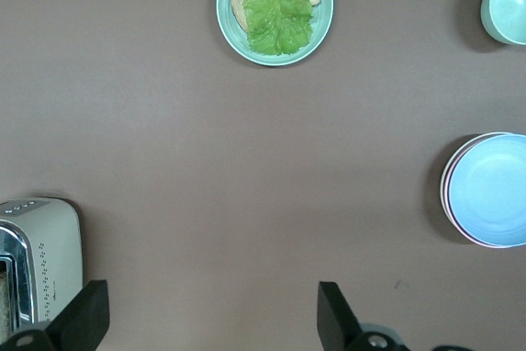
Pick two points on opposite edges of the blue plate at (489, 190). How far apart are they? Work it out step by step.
Actual span ≈ 19.6 cm
Opposite edges: (482, 134), (482, 245)
Span in pixels = 245 − 134 = 111 px
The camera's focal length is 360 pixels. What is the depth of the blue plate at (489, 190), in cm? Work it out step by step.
Depth = focal length × actual span / span in pixels = 360 × 19.6 / 111 = 63.6 cm
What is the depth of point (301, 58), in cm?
61.5
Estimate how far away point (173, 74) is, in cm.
63.4
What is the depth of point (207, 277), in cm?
67.7
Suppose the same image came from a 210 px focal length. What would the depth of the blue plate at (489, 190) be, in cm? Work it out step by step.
Depth = focal length × actual span / span in pixels = 210 × 19.6 / 111 = 37.1 cm
